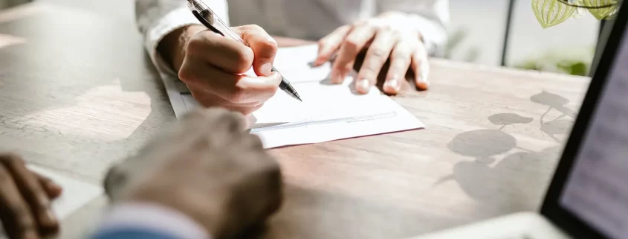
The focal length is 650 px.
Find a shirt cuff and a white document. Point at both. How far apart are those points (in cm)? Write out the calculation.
Shirt cuff: at (163, 31), depth ≈ 76.8 cm
White document: at (316, 105), depth ≈ 65.3 cm
Difference in the image plane ≈ 20.0 cm
Depth difference = 76.8 - 65.3 = 11.5 cm
Distance = sqrt(difference in the image plane^2 + depth difference^2) = sqrt(20.0^2 + 11.5^2) = 23.1 cm
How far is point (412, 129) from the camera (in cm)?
61.1
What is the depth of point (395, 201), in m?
0.500
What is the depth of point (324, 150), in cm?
56.9
